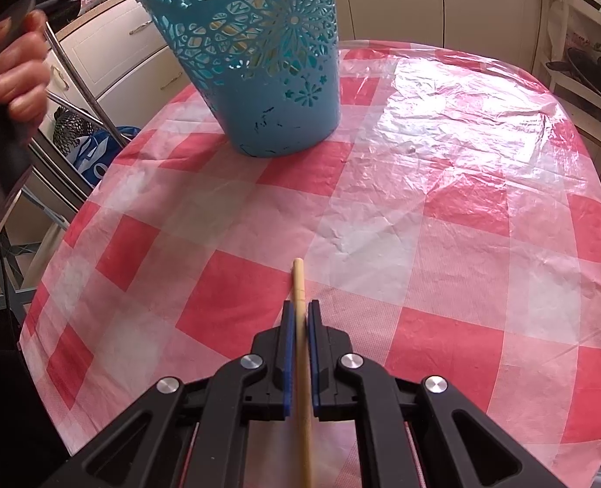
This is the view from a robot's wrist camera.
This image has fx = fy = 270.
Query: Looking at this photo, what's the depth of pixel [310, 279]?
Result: Roughly 0.139 m
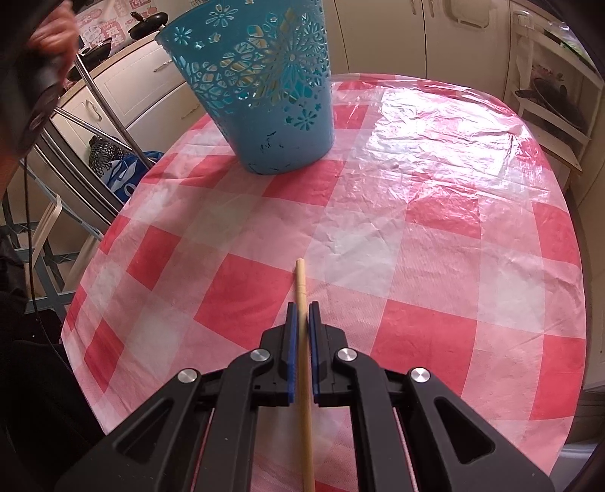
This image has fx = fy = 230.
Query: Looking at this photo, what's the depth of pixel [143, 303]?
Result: Roughly 0.160 m
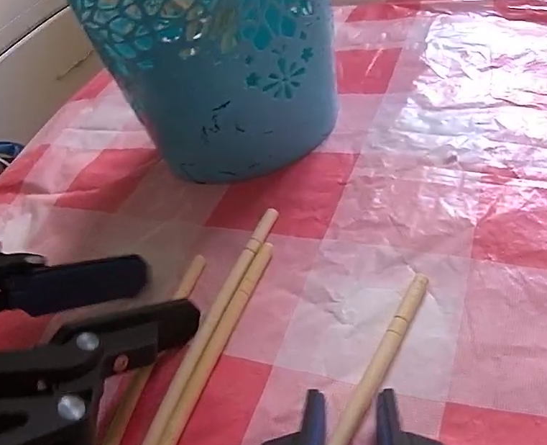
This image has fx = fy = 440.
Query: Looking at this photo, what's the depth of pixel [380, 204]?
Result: Roughly 0.177 m
